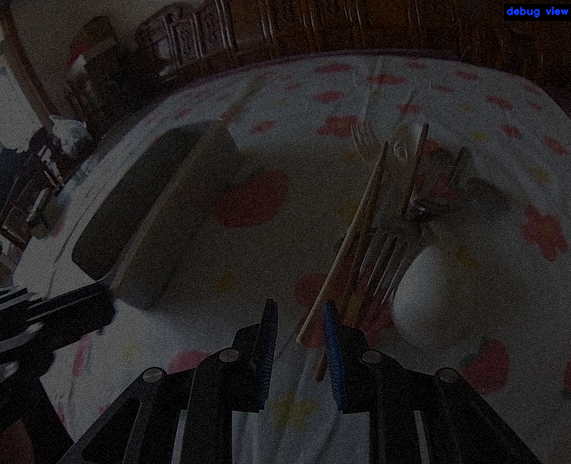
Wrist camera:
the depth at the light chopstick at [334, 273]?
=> 150 mm
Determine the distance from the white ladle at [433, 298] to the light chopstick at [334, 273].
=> 61 mm
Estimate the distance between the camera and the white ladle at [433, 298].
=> 112 mm
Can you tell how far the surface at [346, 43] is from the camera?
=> 905 mm
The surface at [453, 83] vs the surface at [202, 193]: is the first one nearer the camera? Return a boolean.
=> False
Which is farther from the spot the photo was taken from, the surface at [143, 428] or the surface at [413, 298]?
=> The surface at [413, 298]
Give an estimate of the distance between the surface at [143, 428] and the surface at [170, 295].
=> 162 mm
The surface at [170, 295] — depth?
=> 193 mm
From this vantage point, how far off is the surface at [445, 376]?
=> 58 mm
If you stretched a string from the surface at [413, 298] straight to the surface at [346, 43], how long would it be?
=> 1225 mm
